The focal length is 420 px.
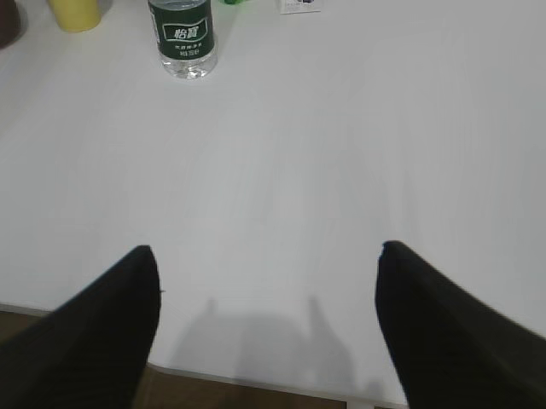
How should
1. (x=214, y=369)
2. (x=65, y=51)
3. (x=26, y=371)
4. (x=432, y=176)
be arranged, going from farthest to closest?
(x=65, y=51) > (x=432, y=176) > (x=214, y=369) > (x=26, y=371)

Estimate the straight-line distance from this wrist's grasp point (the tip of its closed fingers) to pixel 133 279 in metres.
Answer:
0.039

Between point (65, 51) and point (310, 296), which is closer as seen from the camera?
point (310, 296)

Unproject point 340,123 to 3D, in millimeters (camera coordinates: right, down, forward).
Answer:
(59, -59, 377)

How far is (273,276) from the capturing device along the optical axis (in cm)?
28.8

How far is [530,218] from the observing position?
12.44 inches

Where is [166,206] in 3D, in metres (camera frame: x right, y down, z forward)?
(-0.083, 0.014, 0.322)

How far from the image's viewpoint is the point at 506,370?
0.063 metres

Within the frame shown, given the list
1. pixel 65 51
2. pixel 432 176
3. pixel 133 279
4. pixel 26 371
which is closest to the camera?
pixel 26 371

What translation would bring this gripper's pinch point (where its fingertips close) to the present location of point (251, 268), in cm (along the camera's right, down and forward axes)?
(-1.5, 3.0, 17.0)

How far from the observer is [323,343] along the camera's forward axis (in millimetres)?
262

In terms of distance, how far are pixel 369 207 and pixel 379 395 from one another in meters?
0.132

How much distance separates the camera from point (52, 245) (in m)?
0.302

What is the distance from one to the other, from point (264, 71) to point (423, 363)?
36.9cm

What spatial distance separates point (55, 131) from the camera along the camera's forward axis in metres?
0.370

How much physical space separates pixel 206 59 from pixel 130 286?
13.42 inches

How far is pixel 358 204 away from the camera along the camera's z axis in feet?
1.064

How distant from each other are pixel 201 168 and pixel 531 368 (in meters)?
0.303

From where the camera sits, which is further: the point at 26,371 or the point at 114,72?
the point at 114,72

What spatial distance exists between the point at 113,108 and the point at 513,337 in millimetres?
381

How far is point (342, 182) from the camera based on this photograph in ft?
1.105

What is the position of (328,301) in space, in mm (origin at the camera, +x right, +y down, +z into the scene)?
(35, 74, 278)

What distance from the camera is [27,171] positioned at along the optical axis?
342mm

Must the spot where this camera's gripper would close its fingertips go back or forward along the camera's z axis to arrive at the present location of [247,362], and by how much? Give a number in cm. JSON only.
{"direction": "forward", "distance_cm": 13.4}

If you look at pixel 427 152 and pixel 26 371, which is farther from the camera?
pixel 427 152

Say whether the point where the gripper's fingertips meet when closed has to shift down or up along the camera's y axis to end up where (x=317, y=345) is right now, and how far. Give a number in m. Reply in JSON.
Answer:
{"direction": "down", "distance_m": 0.072}
